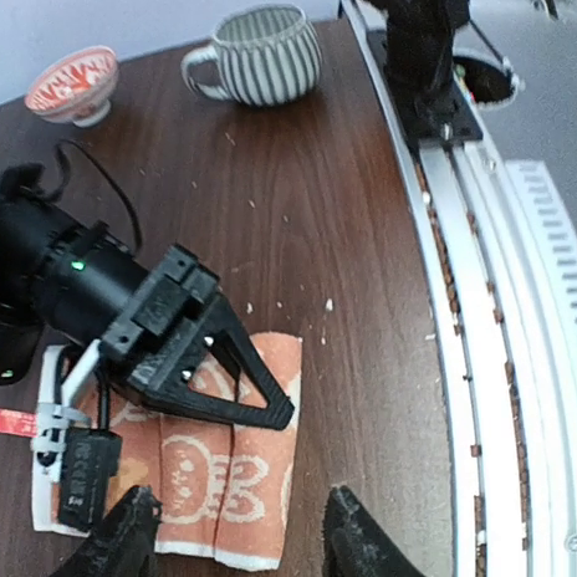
1. gripper has to go right for the mug?
yep
2. Is the robot's tool lined up with the towel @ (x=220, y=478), allowing 46 mm of error?
nope
3. Measured only along the gripper's pointing direction, how far away from the fingertips is the towel? Answer in a sentence.
Counting only the direction the gripper points, the towel is ahead of the jaw tips by 96 mm.
